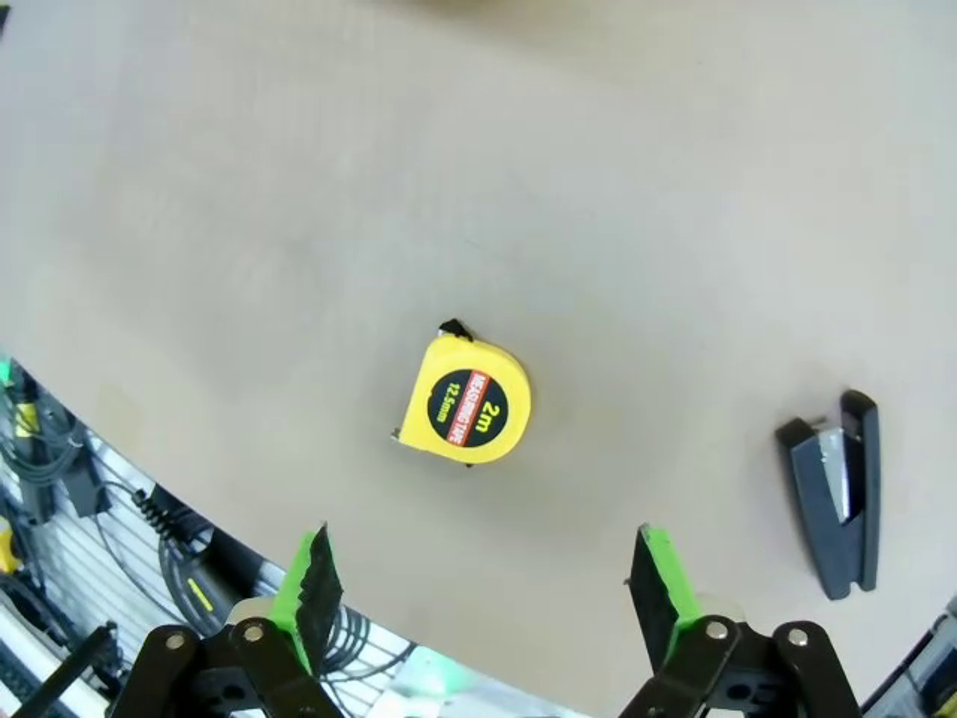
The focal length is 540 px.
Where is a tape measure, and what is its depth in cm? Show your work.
Location: (465, 406)
Edge pixels: (417, 377), (529, 419)
Size in pixels = sqrt((529 - 417)^2 + (419 - 377)^2) = 120 px
True size: about 5.7 cm
Depth = focal length * true size / size in pixels = 540 * 5.7 / 120 = 25.6 cm
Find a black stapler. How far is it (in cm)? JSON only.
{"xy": [838, 488], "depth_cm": 23.9}
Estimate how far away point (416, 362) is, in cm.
28.0
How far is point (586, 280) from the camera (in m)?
0.260
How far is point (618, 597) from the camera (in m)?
0.293
